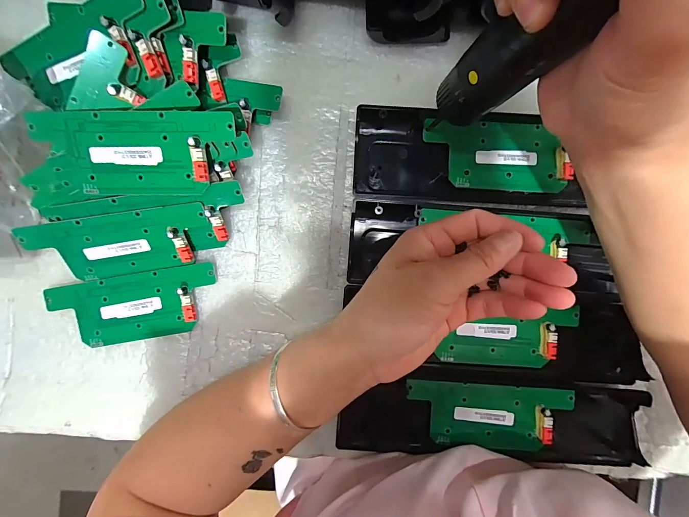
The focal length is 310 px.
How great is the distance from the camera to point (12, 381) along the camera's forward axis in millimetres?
259

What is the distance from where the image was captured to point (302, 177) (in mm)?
259

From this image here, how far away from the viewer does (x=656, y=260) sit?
16.0 cm

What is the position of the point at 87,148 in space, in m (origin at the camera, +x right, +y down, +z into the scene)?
(-0.177, -0.076, 0.215)

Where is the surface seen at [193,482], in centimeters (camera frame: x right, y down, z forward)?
(-9.5, 14.2, 19.8)

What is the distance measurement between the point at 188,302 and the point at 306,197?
0.128 m

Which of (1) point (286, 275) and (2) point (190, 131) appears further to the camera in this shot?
(1) point (286, 275)

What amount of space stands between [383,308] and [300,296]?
0.385 ft

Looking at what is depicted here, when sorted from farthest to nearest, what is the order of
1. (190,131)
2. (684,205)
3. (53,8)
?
1. (53,8)
2. (190,131)
3. (684,205)

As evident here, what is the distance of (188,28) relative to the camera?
215 mm

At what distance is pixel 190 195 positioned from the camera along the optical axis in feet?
0.743

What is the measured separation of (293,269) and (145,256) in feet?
0.387

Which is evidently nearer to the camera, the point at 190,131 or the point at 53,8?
the point at 190,131

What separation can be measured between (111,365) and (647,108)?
36.2 cm

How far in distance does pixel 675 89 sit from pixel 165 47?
0.919 feet

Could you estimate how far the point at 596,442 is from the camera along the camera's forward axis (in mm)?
262

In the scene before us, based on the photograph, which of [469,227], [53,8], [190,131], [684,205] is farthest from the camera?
[53,8]

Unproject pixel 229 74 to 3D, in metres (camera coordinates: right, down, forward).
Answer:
(-0.094, -0.151, 0.255)

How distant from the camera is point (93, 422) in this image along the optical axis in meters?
0.264

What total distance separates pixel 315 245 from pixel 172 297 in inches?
4.91

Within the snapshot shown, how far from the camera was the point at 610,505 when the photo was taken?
0.510 feet

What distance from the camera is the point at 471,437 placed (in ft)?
0.835

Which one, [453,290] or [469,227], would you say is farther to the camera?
[469,227]
